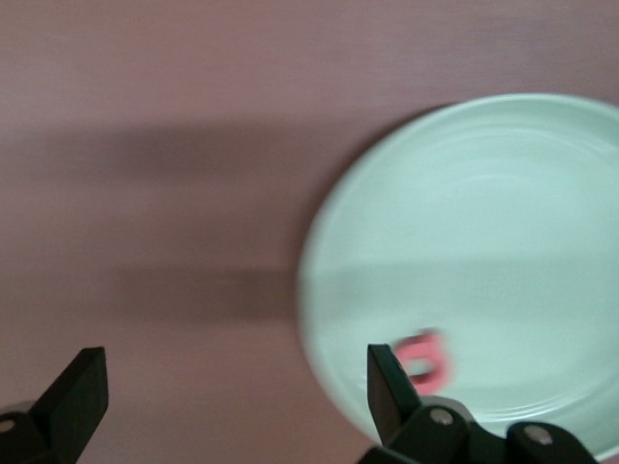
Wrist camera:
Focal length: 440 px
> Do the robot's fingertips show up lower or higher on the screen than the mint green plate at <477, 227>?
In the picture, the robot's fingertips appear lower than the mint green plate at <477, 227>.
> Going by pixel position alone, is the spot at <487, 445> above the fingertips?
No.
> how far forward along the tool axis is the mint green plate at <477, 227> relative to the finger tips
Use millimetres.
Looks like 69mm.
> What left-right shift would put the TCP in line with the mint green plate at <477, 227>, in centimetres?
Looks like 12.2cm right.
